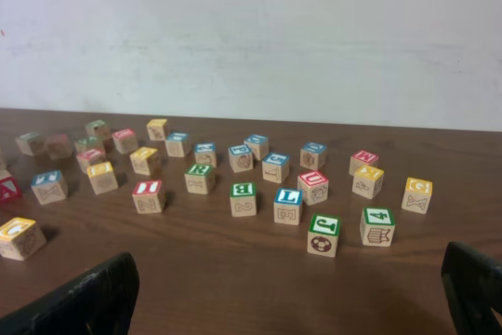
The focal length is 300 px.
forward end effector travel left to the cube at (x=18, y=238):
17.4 cm
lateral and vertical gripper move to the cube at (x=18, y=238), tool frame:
left: 27.2 cm, then down: 12.4 cm
